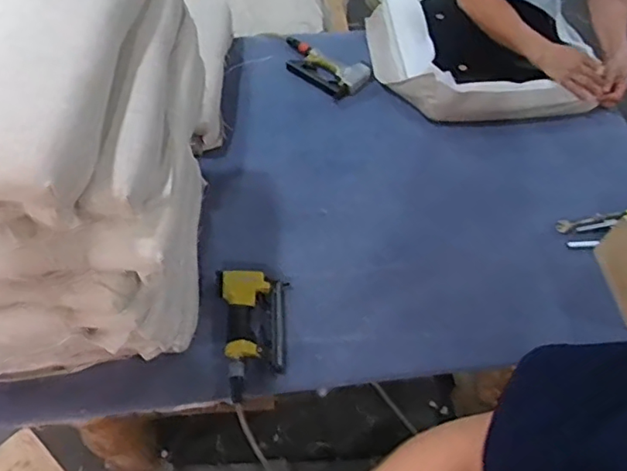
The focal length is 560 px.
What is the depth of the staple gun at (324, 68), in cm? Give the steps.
Edge pixels: (286, 43), (372, 74)
Real span ≈ 24.1 cm
Span in pixels = sqrt((372 - 286)^2 + (74 - 43)^2) = 91 px
Depth = focal length * real span / span in pixels = 560 * 24.1 / 91 = 148.3 cm
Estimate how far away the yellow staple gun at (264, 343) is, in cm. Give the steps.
Edge pixels: (228, 270), (238, 404)
Real span ≈ 25.2 cm
Span in pixels = sqrt((238 - 228)^2 + (404 - 270)^2) = 134 px
Depth = focal length * real span / span in pixels = 560 * 25.2 / 134 = 105.3 cm
